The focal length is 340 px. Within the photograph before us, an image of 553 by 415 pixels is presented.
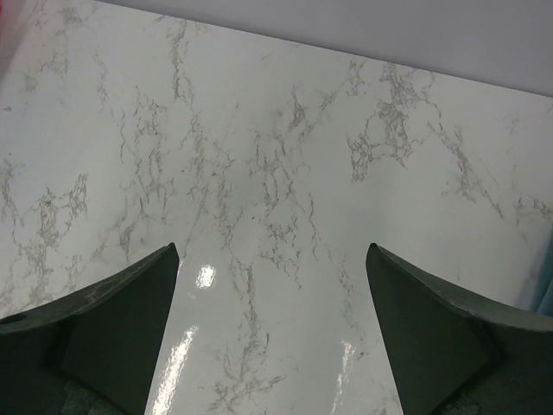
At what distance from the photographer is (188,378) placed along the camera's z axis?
34.1cm

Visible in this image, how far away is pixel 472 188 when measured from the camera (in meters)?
0.331

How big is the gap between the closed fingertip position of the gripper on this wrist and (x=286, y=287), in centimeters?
20.2

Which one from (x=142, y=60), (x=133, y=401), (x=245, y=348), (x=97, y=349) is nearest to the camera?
(x=97, y=349)

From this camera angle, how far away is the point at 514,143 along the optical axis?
332 millimetres

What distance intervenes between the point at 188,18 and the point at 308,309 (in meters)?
0.371

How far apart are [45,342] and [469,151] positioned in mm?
372

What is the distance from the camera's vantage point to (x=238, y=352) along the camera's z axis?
0.338 meters

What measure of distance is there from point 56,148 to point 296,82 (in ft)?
0.988

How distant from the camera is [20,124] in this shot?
423mm

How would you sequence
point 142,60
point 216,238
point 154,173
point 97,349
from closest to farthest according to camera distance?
1. point 97,349
2. point 216,238
3. point 154,173
4. point 142,60

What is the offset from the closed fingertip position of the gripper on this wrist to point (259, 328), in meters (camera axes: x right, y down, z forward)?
(-0.013, 0.100, 0.190)

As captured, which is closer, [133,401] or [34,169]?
[133,401]

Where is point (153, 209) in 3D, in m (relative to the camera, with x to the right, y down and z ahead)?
(-0.136, 0.002, 0.377)

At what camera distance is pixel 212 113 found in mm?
386

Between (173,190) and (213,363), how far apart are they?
188 mm

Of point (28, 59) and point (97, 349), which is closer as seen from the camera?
point (97, 349)

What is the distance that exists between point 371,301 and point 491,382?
274 millimetres

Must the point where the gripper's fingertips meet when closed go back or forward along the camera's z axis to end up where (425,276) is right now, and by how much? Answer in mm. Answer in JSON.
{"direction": "back", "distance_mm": 43}

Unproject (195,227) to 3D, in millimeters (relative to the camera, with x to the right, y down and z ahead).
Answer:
(-86, 21, 366)

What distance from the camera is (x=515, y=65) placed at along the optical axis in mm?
312

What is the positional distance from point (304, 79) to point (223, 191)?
0.505 ft

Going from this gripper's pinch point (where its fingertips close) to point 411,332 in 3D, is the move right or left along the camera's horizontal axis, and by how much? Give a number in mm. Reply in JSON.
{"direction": "right", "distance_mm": 44}

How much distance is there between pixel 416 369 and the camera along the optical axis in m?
0.100

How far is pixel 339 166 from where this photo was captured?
1.163ft

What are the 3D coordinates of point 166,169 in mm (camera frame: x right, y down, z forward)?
(-123, -45, 383)

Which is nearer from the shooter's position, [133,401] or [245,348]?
[133,401]
